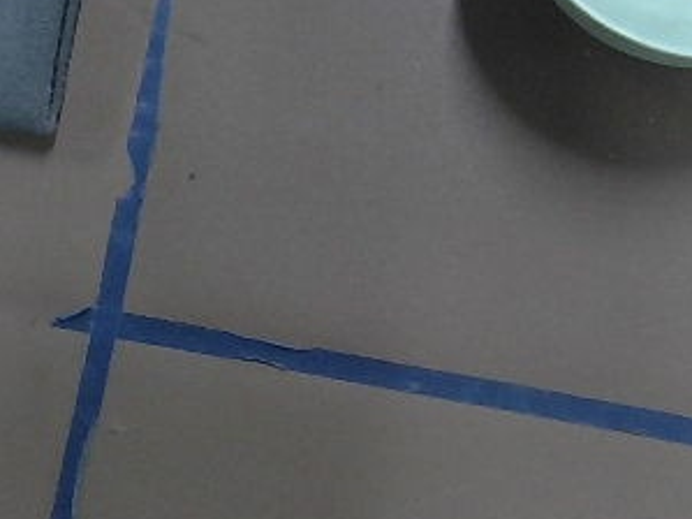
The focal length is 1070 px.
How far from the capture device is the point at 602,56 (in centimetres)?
38.5

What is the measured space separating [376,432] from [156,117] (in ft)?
0.45

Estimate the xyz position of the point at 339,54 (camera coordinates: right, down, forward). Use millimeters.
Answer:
(-2, -73, 391)

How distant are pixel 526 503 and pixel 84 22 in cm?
23.5

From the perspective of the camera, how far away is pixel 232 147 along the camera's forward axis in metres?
0.39

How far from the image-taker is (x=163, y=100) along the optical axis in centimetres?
39.3

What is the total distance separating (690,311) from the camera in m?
0.37

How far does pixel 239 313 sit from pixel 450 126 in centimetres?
10.1

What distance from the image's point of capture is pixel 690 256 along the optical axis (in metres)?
0.38

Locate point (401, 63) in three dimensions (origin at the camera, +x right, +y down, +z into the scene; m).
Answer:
(0.020, -0.070, 0.389)

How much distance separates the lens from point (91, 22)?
15.69 inches

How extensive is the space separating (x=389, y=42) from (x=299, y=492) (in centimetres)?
16.3

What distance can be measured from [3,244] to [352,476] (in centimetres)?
15.1

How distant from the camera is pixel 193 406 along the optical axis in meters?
0.38

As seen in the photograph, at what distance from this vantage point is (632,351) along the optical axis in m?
0.37

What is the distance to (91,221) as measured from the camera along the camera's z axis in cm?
39.0

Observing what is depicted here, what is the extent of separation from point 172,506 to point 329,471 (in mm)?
58

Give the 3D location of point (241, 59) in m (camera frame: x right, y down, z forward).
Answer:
(-0.037, -0.072, 0.393)
